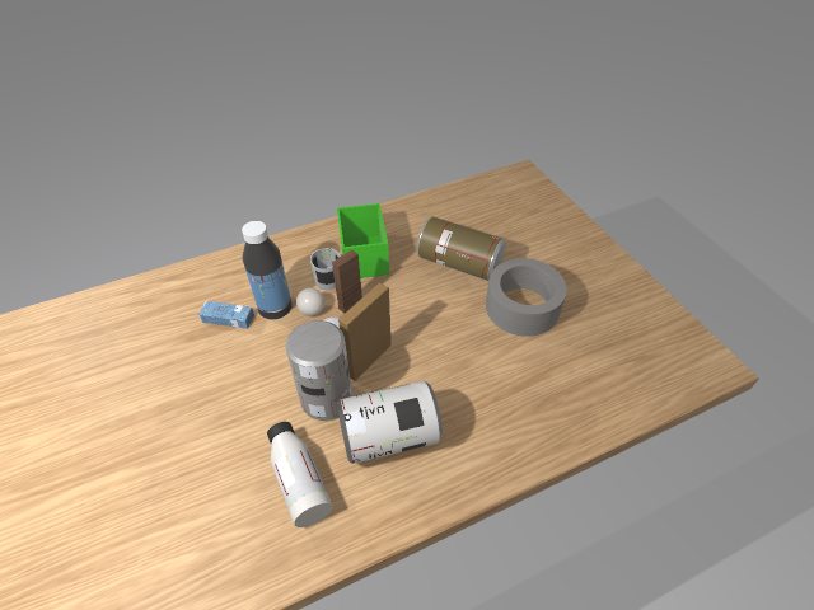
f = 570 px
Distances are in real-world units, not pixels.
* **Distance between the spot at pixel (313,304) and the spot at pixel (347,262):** 8.3 cm
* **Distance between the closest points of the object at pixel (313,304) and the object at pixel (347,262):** 1.8 cm
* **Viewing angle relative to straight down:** 41 deg
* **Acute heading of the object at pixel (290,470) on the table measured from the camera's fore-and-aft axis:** 27 deg
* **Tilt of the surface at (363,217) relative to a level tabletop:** 90 deg
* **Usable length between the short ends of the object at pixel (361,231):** 8.7 cm
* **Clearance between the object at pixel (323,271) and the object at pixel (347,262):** 3.3 cm
